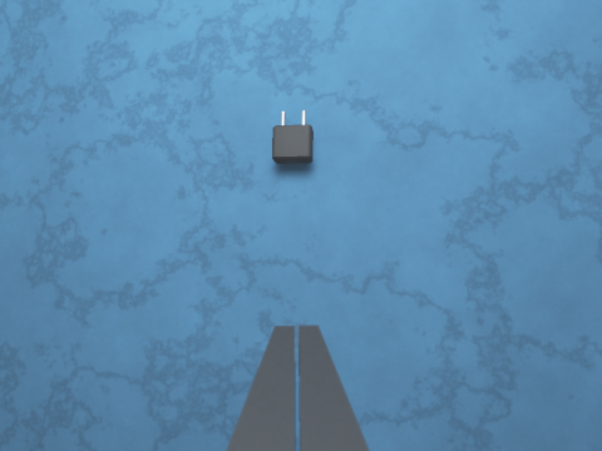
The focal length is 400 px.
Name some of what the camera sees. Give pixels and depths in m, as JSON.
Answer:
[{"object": "charger", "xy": [292, 142], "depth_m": 0.350}]

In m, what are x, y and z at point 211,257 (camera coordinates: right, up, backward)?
(-0.083, -0.030, -0.364)

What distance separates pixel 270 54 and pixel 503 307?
1.015ft

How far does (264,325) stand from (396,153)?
7.61 inches

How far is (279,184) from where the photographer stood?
36.6cm

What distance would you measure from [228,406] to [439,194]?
0.26m

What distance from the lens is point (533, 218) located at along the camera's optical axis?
0.34 m

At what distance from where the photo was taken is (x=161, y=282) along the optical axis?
367 mm

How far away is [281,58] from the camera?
1.256ft

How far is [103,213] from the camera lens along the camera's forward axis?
0.38 metres

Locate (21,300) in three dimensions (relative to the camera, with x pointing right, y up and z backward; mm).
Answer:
(-274, -73, -382)

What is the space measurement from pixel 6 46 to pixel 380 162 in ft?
1.39

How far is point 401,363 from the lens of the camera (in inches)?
13.06

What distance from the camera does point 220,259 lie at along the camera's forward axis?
36.3 centimetres

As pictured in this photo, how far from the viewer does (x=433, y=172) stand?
35.0 cm
